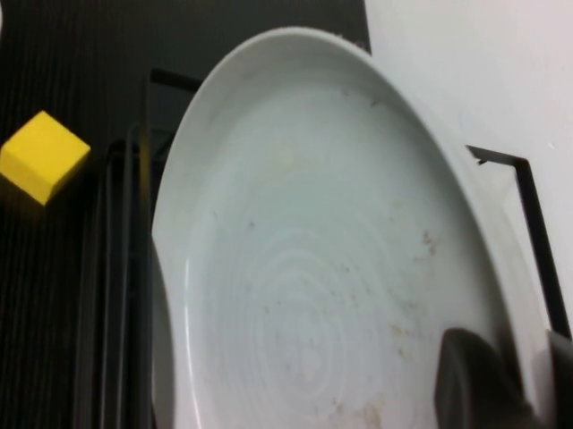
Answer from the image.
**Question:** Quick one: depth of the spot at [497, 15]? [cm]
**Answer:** Roughly 44.0 centimetres from the viewpoint.

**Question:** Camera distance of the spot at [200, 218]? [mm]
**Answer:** Roughly 254 millimetres.

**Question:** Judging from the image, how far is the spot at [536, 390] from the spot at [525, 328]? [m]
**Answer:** Looks like 0.011 metres.

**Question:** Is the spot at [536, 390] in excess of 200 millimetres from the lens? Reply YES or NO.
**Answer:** NO

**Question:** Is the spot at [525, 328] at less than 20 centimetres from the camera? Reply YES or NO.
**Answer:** YES

